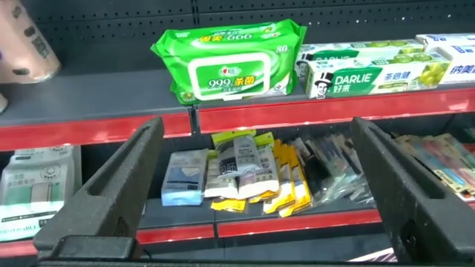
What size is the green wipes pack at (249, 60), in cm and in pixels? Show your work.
True size ~ 17.9 cm
Edge pixels: (168, 68), (295, 57)
Apparent size = sqrt((295 - 168)**2 + (68 - 57)**2) = 127 px
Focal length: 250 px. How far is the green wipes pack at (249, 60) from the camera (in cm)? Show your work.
Depth = focal length * true size / apparent size = 250 * 17.9 / 127 = 35.2 cm
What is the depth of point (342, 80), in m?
0.382
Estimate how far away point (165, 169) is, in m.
0.811
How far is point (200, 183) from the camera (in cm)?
72.6
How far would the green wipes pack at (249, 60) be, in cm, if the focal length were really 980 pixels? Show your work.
Depth = focal length * true size / apparent size = 980 * 17.9 / 127 = 138.1 cm
